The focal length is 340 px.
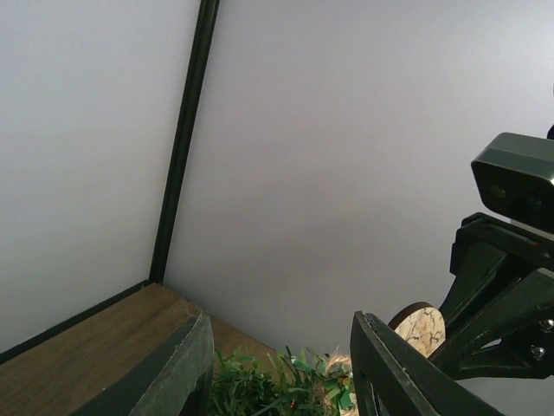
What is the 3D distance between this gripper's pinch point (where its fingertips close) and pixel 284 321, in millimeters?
789

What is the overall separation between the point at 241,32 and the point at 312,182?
36.8 centimetres

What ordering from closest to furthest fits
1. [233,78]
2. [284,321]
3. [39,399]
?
1. [39,399]
2. [233,78]
3. [284,321]

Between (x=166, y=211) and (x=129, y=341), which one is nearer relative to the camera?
(x=129, y=341)

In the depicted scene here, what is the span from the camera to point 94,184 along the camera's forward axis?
0.67m

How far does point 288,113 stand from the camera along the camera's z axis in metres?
0.74

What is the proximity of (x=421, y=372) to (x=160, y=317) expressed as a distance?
2.712 feet

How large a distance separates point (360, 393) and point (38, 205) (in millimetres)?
660

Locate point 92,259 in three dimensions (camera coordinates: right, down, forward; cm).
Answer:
(-41.2, 10.6, 73.7)

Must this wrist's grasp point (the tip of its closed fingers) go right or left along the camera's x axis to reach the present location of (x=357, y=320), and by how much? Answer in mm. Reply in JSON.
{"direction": "right", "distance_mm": 20}

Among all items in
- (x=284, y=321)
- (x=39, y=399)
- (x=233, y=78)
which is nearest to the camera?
(x=39, y=399)

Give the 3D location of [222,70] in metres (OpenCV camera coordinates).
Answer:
(-0.136, -0.327, 0.788)

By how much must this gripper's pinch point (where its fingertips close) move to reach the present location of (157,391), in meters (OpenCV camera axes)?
(-0.022, -0.003, -0.036)

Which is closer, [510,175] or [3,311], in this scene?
[510,175]

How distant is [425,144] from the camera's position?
0.65m

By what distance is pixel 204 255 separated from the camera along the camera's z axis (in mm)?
907

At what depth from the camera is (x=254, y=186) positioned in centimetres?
81.2

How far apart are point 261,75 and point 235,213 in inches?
12.90

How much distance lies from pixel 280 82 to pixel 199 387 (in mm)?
727

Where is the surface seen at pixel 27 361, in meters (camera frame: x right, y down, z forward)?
(-0.452, 0.269, 0.598)

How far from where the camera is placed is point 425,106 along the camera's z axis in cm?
63.6

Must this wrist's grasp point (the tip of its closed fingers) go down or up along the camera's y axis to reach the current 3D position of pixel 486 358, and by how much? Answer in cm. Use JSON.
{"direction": "down", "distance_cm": 4.6}

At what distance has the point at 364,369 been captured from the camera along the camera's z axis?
8.5 centimetres

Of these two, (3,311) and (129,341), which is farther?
(129,341)

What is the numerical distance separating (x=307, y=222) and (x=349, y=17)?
0.43m

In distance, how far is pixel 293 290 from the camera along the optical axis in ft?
2.70

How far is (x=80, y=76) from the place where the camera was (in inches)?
22.15
